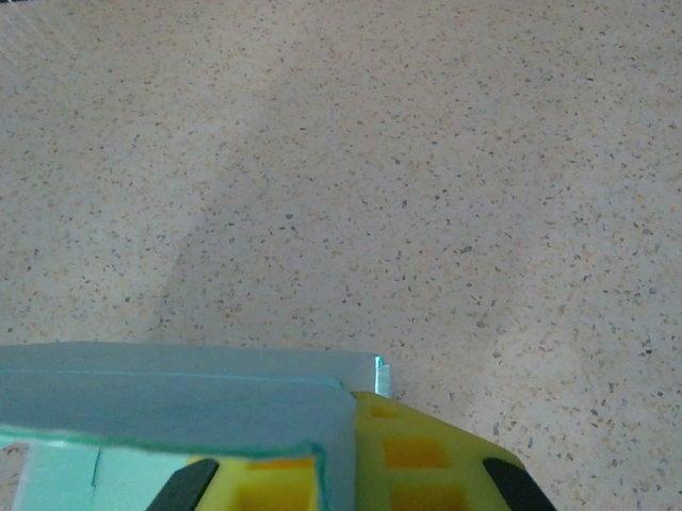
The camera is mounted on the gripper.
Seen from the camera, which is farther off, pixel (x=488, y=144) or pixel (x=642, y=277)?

pixel (x=488, y=144)

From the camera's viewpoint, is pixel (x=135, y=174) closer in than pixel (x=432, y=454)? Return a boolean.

false

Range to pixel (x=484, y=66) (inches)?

about 11.6 in

